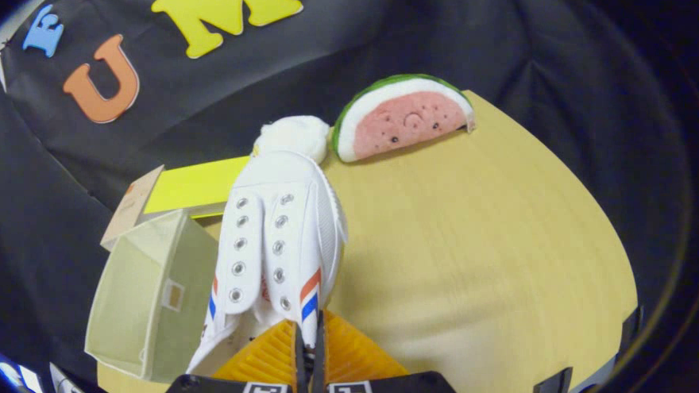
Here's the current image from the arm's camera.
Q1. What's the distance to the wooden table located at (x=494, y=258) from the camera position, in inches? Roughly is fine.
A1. Depth: 12in.

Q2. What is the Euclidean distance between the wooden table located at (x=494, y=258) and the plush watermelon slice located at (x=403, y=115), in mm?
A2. That's roughly 319mm.

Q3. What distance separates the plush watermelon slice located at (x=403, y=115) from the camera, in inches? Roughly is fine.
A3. It's 18in away.

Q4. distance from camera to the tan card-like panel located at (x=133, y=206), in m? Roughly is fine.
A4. Somewhere near 0.47m.

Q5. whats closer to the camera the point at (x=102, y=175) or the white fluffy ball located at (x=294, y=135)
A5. The white fluffy ball located at (x=294, y=135), it seems.

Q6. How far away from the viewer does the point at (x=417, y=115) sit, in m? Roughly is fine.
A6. Looks like 0.45m.

